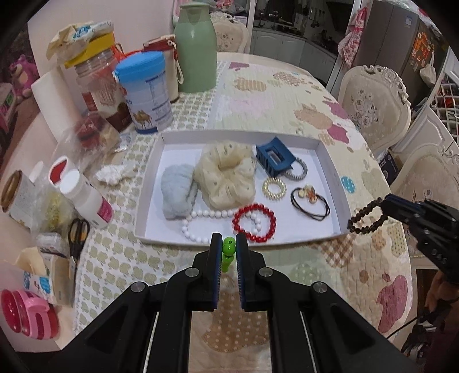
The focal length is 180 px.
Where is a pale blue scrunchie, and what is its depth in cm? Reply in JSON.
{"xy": [177, 193], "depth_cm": 23.8}
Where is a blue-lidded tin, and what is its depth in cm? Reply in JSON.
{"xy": [146, 94], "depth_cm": 27.4}
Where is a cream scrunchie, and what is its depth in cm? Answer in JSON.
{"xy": [226, 174], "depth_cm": 26.9}
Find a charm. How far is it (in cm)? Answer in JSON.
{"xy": [309, 193], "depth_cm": 28.8}
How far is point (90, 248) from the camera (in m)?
0.21
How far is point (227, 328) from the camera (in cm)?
18.4
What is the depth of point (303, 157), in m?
0.34
